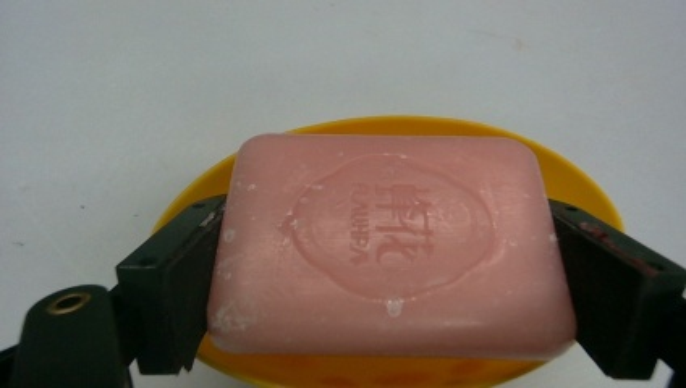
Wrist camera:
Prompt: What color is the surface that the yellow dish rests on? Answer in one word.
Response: White

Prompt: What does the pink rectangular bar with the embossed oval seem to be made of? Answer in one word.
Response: Soap

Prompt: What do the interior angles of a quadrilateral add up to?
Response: 360 degrees

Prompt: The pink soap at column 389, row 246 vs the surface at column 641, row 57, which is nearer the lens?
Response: the pink soap at column 389, row 246

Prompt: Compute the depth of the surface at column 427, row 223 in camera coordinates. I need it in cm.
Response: 7.7 cm

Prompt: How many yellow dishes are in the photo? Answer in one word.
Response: One

